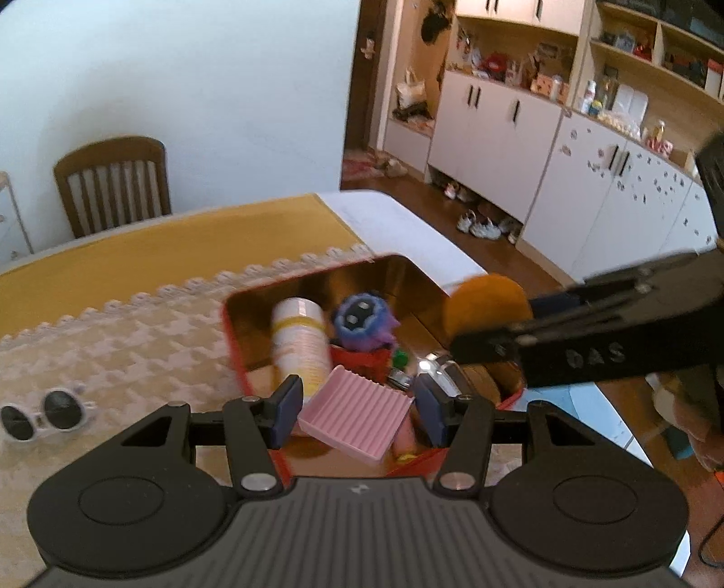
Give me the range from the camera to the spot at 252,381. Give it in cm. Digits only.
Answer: 27.0
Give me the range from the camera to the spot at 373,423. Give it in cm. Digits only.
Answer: 13.9
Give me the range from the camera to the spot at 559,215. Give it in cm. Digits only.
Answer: 164.7
